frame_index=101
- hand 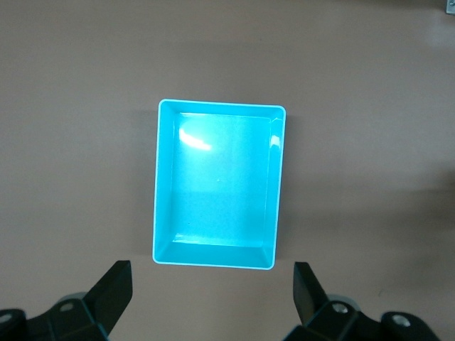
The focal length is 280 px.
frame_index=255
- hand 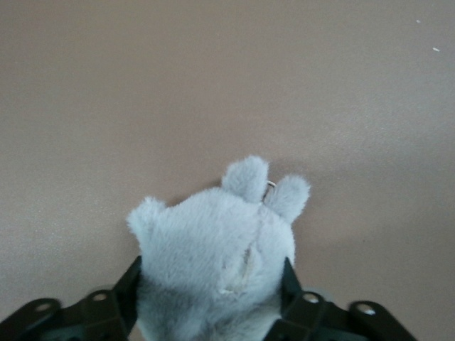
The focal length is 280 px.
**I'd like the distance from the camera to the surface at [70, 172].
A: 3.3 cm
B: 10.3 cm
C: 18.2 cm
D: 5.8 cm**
C

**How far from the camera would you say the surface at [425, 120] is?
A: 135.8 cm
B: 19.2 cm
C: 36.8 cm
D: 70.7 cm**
B

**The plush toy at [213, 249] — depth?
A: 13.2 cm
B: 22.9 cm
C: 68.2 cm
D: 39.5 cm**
A

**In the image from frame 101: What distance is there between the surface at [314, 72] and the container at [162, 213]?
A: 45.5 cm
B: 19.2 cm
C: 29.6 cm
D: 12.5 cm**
A

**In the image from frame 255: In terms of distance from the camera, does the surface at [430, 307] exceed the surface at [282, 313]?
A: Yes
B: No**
A

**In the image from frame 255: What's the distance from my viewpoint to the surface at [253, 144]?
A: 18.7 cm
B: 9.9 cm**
A

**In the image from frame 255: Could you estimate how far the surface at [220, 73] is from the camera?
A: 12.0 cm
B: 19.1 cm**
B

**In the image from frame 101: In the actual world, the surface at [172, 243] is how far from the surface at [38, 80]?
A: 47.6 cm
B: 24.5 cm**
A

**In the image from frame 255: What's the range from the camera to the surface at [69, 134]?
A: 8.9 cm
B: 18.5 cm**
B

